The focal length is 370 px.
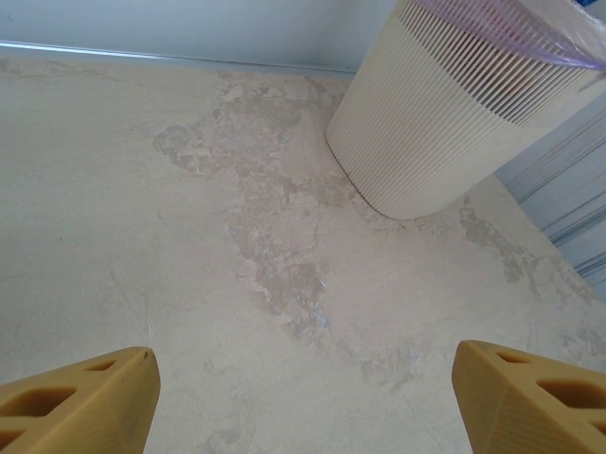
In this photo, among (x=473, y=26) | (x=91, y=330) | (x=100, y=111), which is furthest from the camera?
(x=100, y=111)

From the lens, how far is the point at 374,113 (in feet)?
1.52

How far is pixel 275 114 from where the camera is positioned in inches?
21.80

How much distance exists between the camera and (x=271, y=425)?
0.30 m

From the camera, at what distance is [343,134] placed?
522mm

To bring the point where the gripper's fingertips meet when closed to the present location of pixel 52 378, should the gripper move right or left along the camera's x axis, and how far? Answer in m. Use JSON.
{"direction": "left", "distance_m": 0.050}

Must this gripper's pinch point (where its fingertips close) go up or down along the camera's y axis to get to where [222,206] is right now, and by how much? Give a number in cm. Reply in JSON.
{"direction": "up", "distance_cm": 5.4}

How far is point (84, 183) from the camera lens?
1.163 feet

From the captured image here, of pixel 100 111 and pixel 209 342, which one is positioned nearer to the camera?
pixel 209 342

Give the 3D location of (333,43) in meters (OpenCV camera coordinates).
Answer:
(0.069, -0.360, 0.727)

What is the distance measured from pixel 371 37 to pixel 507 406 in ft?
2.66

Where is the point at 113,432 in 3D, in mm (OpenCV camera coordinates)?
(-38, 42, 74)

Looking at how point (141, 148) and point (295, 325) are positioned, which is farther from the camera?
point (141, 148)

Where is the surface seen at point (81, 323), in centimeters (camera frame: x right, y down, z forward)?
(-17.0, 7.7, 28.6)

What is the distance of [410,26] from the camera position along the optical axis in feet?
1.30

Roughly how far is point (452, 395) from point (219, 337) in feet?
0.86

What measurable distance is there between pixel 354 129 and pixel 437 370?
316 millimetres

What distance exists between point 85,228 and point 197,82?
280 mm

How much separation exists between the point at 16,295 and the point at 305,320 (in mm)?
245

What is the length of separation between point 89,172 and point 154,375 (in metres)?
0.33

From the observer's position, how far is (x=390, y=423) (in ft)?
1.15

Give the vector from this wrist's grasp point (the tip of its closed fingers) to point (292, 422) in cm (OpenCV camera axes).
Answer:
(-0.7, 13.4, 21.8)

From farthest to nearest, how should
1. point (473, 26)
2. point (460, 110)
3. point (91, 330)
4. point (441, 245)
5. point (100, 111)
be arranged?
point (441, 245), point (100, 111), point (460, 110), point (473, 26), point (91, 330)

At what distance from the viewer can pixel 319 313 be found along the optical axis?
386 mm

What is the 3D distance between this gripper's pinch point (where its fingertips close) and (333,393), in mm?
280

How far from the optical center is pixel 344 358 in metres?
0.37

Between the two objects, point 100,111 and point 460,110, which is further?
point 100,111
